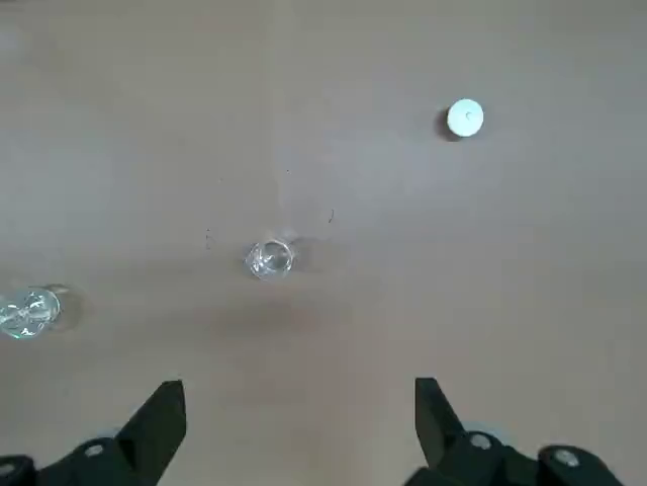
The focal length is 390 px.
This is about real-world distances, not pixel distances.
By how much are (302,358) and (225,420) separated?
0.168 m

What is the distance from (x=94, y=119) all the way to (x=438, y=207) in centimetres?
54.7

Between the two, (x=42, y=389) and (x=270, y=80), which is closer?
(x=270, y=80)

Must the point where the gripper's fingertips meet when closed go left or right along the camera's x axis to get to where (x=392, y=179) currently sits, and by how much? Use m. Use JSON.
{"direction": "right", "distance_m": 0.114}

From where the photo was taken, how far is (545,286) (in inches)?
24.53

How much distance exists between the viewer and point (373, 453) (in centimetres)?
65.5

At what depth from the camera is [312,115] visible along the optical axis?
0.596 metres

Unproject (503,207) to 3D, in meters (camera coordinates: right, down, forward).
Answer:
(0.280, -0.059, 0.610)

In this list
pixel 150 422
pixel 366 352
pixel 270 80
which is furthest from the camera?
pixel 366 352

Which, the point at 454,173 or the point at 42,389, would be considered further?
the point at 42,389

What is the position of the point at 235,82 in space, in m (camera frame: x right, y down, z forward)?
(-0.136, -0.246, 0.591)

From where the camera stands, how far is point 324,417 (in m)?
0.648

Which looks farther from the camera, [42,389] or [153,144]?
[42,389]

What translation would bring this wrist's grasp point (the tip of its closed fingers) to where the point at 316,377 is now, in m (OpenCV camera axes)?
(-0.004, 0.162, 0.485)

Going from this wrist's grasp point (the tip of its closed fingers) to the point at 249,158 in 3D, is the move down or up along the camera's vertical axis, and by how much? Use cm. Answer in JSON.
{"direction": "up", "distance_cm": 18.7}

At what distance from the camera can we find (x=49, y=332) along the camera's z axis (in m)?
0.634

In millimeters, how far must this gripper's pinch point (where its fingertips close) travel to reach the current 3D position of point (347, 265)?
467

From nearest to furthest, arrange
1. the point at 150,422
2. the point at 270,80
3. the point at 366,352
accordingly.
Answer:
the point at 150,422 < the point at 270,80 < the point at 366,352

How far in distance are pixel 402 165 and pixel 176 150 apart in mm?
350

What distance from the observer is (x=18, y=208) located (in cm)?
61.1

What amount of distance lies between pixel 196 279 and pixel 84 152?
26.2 centimetres

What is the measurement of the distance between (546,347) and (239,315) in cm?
50.3

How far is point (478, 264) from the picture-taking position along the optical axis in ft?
2.034

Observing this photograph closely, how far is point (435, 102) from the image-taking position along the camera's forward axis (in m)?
0.593

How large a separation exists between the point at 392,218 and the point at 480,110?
7.93 inches

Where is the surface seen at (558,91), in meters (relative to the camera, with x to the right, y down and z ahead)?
(0.355, -0.233, 0.590)

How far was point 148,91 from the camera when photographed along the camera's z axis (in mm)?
592
